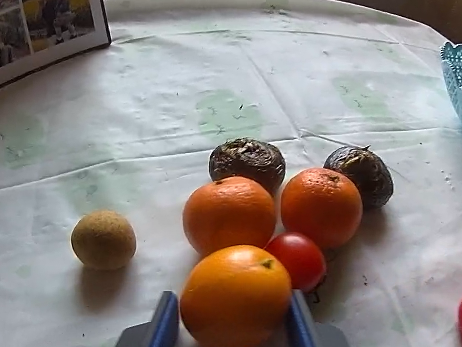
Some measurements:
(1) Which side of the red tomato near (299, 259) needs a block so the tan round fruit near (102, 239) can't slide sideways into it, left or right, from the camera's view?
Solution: Left.
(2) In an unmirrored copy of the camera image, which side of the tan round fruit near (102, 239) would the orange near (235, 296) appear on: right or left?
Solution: Right.
